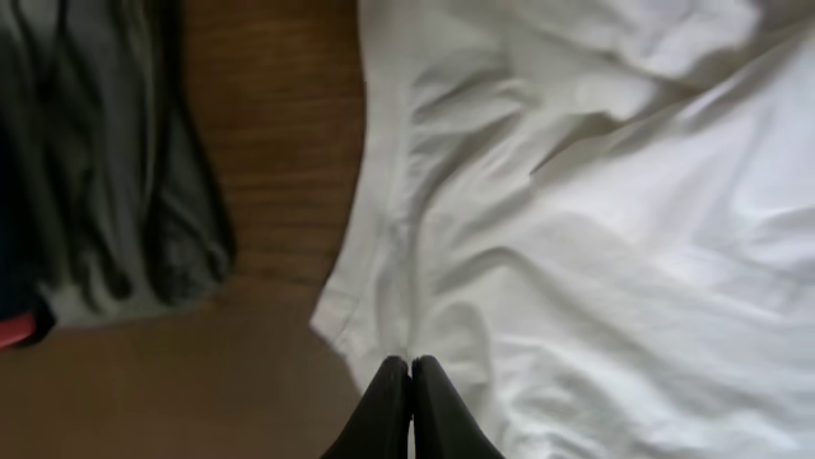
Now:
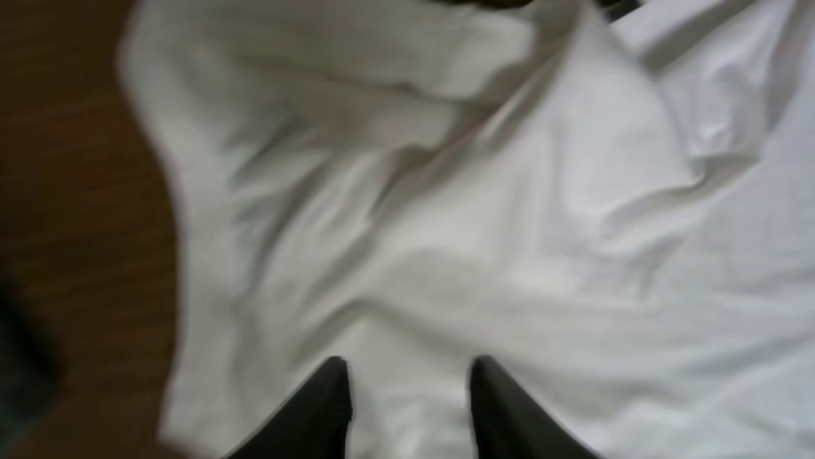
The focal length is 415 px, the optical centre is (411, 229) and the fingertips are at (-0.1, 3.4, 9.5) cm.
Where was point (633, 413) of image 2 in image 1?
[737, 422]
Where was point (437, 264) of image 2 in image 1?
[586, 232]
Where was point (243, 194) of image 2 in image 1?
[426, 128]
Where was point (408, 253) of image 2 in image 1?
[561, 214]
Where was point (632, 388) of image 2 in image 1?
[743, 397]
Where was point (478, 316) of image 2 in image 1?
[610, 290]
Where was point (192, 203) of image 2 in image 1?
[378, 128]
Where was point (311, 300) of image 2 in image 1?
[463, 237]
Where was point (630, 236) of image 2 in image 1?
[789, 247]
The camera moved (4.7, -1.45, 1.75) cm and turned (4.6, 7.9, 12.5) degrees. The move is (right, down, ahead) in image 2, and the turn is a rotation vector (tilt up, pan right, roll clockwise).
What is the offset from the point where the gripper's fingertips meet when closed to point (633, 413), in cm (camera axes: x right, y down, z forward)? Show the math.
Match in image 1: (737, 422)
Lens distortion: small
Corrected for the turn = (737, 422) rotated by (-4.6, -7.9, -12.5) degrees = (696, 377)
Disparity in x = 696 − 633 = 63 px
Pixels from centre = 696 − 411 = 285 px
Depth = (focal length × move right − pixels from centre × move ahead) ÷ disparity = (415 × 4.7 − 285 × 1.75) ÷ 63 = (1950.5 − 498.75) ÷ 63 = 1451.75 ÷ 63 = 23.0 cm
Right of the camera = (x − centre x) × depth ÷ focal length = (633 − 411) × 23.0 ÷ 415 = 12.3 cm
Down from the camera = (y − centre y) × depth ÷ focal length = (413 − 229) × 23.0 ÷ 415 = 10.2 cm
Offset = (right, down, depth) − fingertips = (12.3, 10.2, 23.0) − (-0.1, 3.4, 9.5) = (12.4, 6.8, 13.5) cm
If I closed now, would that point be between the fingertips? no
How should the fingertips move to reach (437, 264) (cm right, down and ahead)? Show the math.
Match in image 1: (586, 232)
Lens distortion: small
Corrected for the turn = (586, 232) rotated by (-4.6, -7.9, -12.5) degrees = (523, 234)
Disparity in x = 523 − 437 = 86 px
Pixels from centre = 523 − 411 = 112 px
Depth = (focal length × move right − pixels from centre × move ahead) ÷ disparity = (415 × 4.7 − 112 × 1.75) ÷ 86 = (1950.5 − 196) ÷ 86 = 1754.5 ÷ 86 = 20.4 cm
Right of the camera = (x − centre x) × depth ÷ focal length = (437 − 411) × 20.4 ÷ 415 = 1.3 cm
Down from the camera = (y − centre y) × depth ÷ focal length = (264 − 229) × 20.4 ÷ 415 = 1.7 cm
Offset = (right, down, depth) − fingertips = (1.3, 1.7, 20.4) − (-0.1, 3.4, 9.5) = (1.4, -1.7, 10.9) cm
If I closed now, would that point be between the fingertips? no
